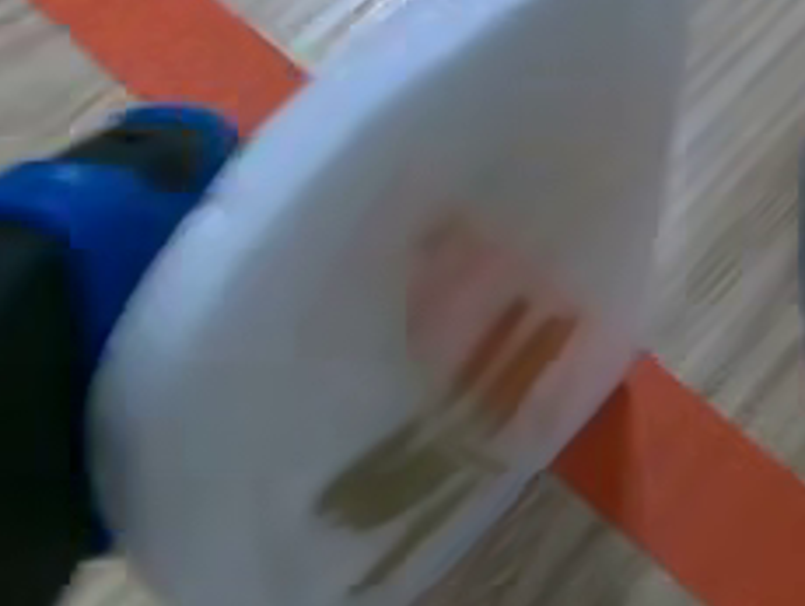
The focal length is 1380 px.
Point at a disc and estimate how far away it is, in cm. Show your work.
Pixel: (393, 310)
Endpoints: (137, 566), (683, 19)
Span in the image = √((683 − 137)² + (566 − 19)²) = 773 px
Real span ≈ 6.2 cm
Distance from the camera = focal length × real span ÷ span in the image = 1380 × 6.2 ÷ 773 = 11.1 cm
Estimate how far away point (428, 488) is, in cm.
13.3
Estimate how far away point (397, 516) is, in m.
0.131
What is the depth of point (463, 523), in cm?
15.0
